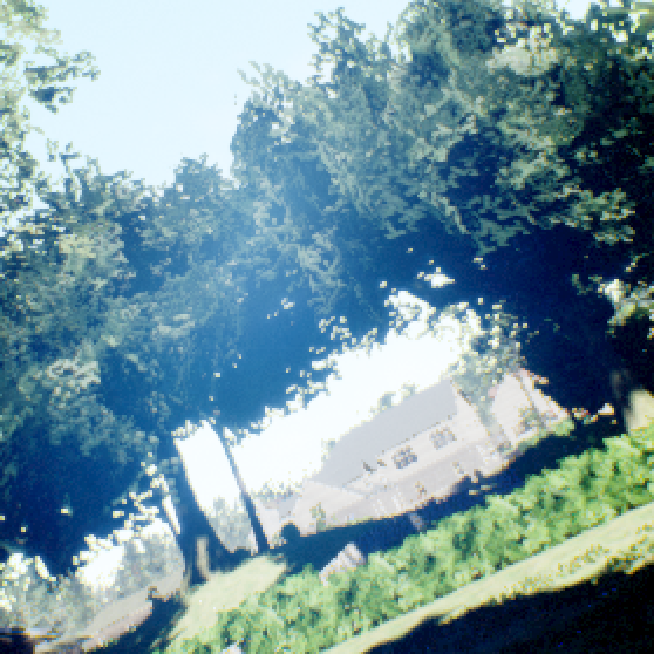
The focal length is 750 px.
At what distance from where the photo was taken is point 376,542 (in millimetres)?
43089

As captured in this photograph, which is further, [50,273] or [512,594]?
[50,273]

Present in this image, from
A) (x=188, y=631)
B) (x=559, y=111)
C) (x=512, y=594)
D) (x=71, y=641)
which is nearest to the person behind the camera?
(x=512, y=594)

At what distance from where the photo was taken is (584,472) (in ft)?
78.1

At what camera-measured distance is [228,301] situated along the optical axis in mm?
44287

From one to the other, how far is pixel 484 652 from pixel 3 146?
18.0 metres

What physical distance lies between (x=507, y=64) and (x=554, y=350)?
28347mm

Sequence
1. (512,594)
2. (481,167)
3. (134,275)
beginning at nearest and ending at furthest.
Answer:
1. (512,594)
2. (481,167)
3. (134,275)

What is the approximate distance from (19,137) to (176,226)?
92.6ft

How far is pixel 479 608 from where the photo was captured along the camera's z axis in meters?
20.3

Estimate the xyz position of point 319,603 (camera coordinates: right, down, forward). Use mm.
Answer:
(-408, 9443, 27957)

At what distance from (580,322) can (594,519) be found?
52.4 feet

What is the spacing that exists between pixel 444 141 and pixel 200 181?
34615 millimetres

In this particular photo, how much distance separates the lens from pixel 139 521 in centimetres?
4207

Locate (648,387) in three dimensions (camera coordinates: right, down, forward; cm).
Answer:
(2206, 373, 5558)

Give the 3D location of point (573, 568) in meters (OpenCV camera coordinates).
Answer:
(5.85, 5.66, 19.82)

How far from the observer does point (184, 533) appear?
54.4m

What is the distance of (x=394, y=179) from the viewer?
32.1 meters

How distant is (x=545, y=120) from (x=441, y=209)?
17.5 feet

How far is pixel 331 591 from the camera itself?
2713cm

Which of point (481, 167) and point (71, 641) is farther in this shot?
point (71, 641)

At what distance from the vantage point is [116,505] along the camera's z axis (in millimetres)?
41291

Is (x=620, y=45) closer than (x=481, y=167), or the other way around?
(x=481, y=167)
